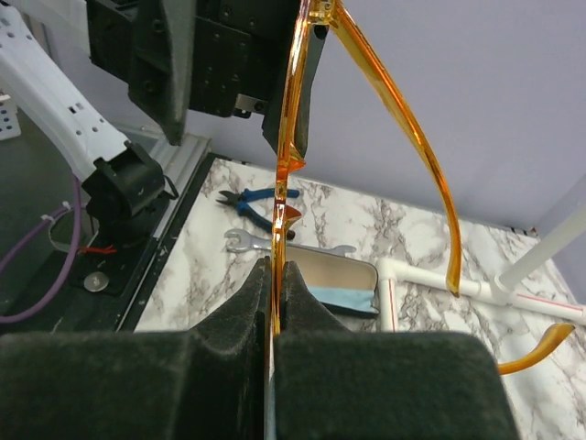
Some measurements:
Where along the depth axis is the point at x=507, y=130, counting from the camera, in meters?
0.661 meters
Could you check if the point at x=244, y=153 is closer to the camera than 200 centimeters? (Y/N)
Y
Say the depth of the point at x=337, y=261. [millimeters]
537 millimeters
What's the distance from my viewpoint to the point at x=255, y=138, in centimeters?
73.2 centimeters
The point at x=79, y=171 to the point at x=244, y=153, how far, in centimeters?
38.1 centimeters
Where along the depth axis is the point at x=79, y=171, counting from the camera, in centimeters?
41.8 centimeters
